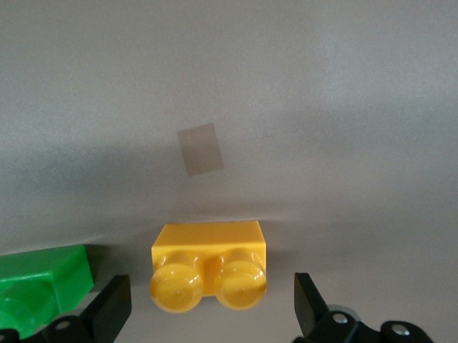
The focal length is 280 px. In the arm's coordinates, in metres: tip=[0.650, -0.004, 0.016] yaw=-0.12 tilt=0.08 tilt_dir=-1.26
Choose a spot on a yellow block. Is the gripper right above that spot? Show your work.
Yellow block: pixel (209, 266)
Where the gripper would land: (213, 279)
Offset right in the image ≈ -0.002 m
Offset up in the image ≈ 0.015 m
Image right, in the arm's axes = (cos(yaw), sin(yaw)) = (cos(-0.12), sin(-0.12)) = (0.993, -0.120)
Image up, in the arm's axes = (-sin(yaw), cos(yaw)) = (0.120, 0.993)
Move = offset right × image right + offset up × image up = -0.002 × (0.993, -0.120) + 0.015 × (0.120, 0.993) = (0.000, 0.015) m
New position = tip + move = (0.650, -0.004) + (0.000, 0.015) = (0.650, 0.011) m
Length of the move = √(0.000² + 0.015²) = 0.015 m
Lined up (within 0.02 m)? 0.015 < 0.02, so yes
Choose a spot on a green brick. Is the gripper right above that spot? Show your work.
Green brick: pixel (39, 293)
Where the gripper would land: (213, 279)
Offset right in the image ≈ -0.089 m
Offset up in the image ≈ 0.006 m, ignoring height (the point only appears below the landing spot because of the viewpoint)
Image right, in the arm's axes = (cos(yaw), sin(yaw)) = (cos(-0.12), sin(-0.12)) = (0.993, -0.120)
Image up, in the arm's axes = (-sin(yaw), cos(yaw)) = (0.120, 0.993)
Move = offset right × image right + offset up × image up = -0.089 × (0.993, -0.120) + 0.006 × (0.120, 0.993) = (-0.088, 0.017) m
New position = tip + move = (0.650, -0.004) + (-0.088, 0.017) = (0.562, 0.013) m
Length of the move = √((-0.088)² + 0.017²) = 0.090 m
Lined up (within 0.02 m)? 0.090 ≥ 0.02, so no
